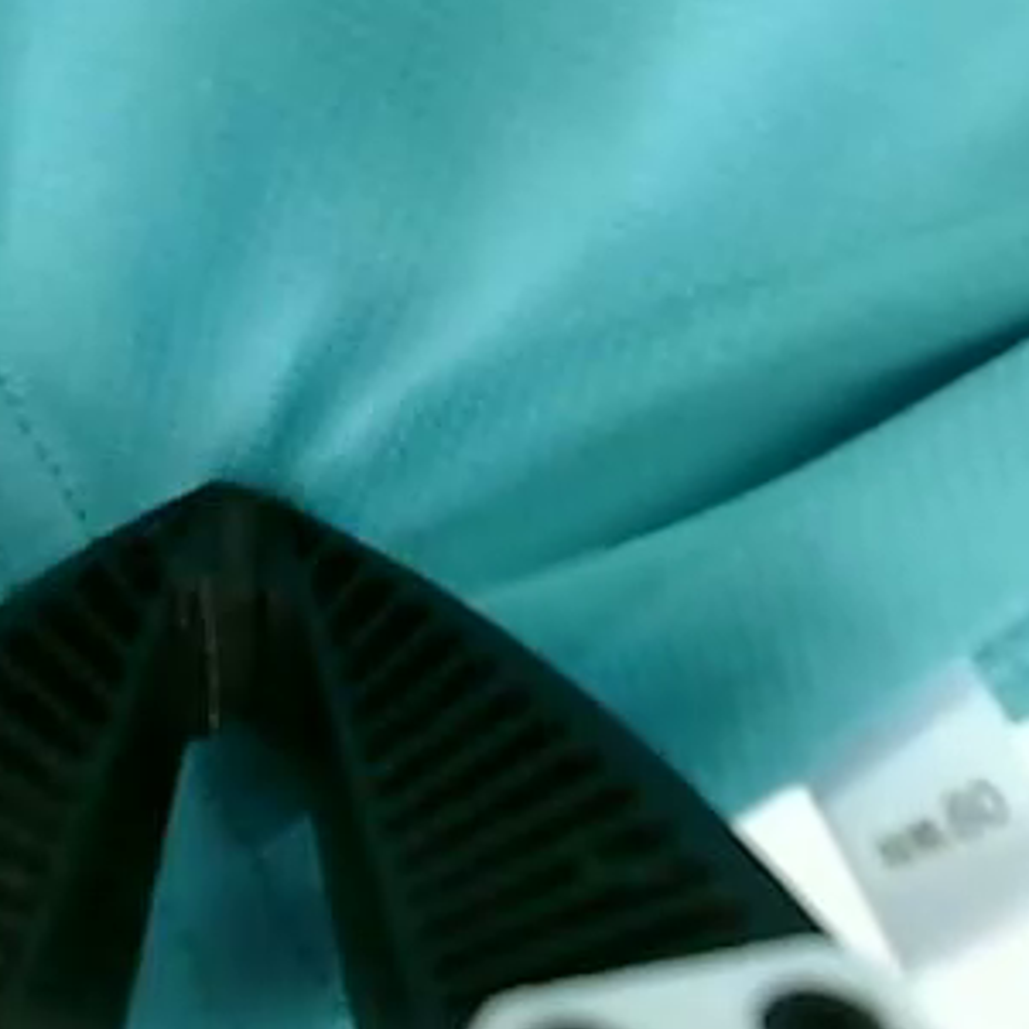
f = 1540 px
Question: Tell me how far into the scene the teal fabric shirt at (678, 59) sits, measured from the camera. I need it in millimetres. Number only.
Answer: 108

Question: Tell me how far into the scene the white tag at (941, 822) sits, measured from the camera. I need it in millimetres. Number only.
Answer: 128

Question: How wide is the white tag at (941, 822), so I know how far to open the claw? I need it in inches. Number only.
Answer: 0.6

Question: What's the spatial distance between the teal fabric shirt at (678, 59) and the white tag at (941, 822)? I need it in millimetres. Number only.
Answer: 68

